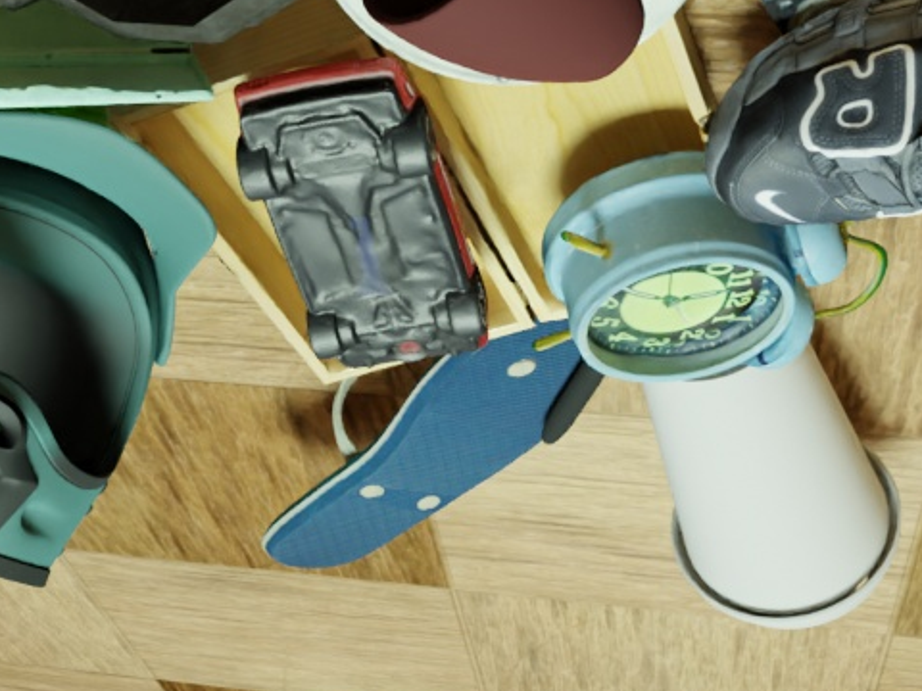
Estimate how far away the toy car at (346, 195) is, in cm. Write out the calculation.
Edge pixels: (312, 68), (399, 364)
True span parallel to the image plane ≈ 13.6 cm
Span in pixels = sqrt((399 - 312)^2 + (364 - 68)^2) = 309 px
Focal length ≈ 1760 px
Distance from the camera = focal length * true span / span in pixels = 1760 * 13.6 / 309 = 77.5 cm
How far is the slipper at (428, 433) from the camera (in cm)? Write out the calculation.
Edge pixels: (266, 552), (575, 346)
True span parallel to the image plane ≈ 22.0 cm
Span in pixels = sqrt((575 - 266)^2 + (552 - 346)^2) = 371 px
Distance from the camera = focal length * true span / span in pixels = 1760 * 22.0 / 371 = 104.4 cm
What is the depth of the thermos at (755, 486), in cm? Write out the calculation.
Edge pixels: (748, 368), (809, 627)
True span parallel to the image plane ≈ 14.6 cm
Span in pixels = sqrt((809 - 748)^2 + (627 - 368)^2) = 266 px
Distance from the camera = focal length * true span / span in pixels = 1760 * 14.6 / 266 = 96.6 cm
